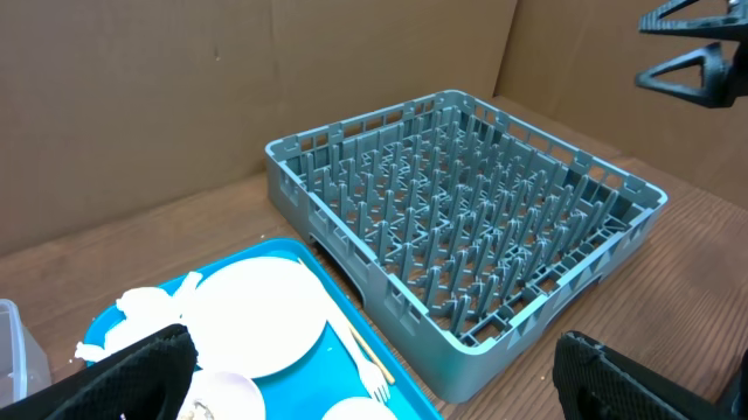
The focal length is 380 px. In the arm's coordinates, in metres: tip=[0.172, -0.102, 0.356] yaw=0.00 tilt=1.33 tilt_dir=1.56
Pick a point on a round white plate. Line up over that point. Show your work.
Round white plate: pixel (253, 316)
Where the gripper would land: below the picture
Offset right in the picture ≈ -0.139 m
Offset up in the picture ≈ 0.241 m
Picture right, in the arm's axes = (cos(yaw), sin(yaw)) = (cos(0.00), sin(0.00)) = (1.000, 0.000)
Picture up, in the arm's axes = (-sin(yaw), cos(yaw)) = (0.000, 1.000)
Move = offset right * picture right + offset up * picture up = -0.139 * (1.000, 0.000) + 0.241 * (0.000, 1.000) = (-0.139, 0.241) m
Target = tip + move = (0.172, -0.102) + (-0.139, 0.241) = (0.033, 0.139) m
Distance to move = sqrt((-0.139)^2 + 0.241^2) = 0.278 m
Lined up to begin with (within 0.02 m)? 0.278 >= 0.02, so no
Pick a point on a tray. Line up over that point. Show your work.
Tray: pixel (318, 380)
Where the gripper would land: below the picture
Offset right in the picture ≈ -0.044 m
Offset up in the picture ≈ 0.164 m
Picture right, in the arm's axes = (cos(yaw), sin(yaw)) = (cos(0.00), sin(0.00)) = (1.000, 0.000)
Picture up, in the arm's axes = (-sin(yaw), cos(yaw)) = (0.000, 1.000)
Move = offset right * picture right + offset up * picture up = -0.044 * (1.000, 0.000) + 0.164 * (0.000, 1.000) = (-0.044, 0.164) m
Target = tip + move = (0.172, -0.102) + (-0.044, 0.164) = (0.128, 0.062) m
Distance to move = sqrt((-0.044)^2 + 0.164^2) = 0.170 m
Lined up to begin with (within 0.02 m)? 0.170 >= 0.02, so no
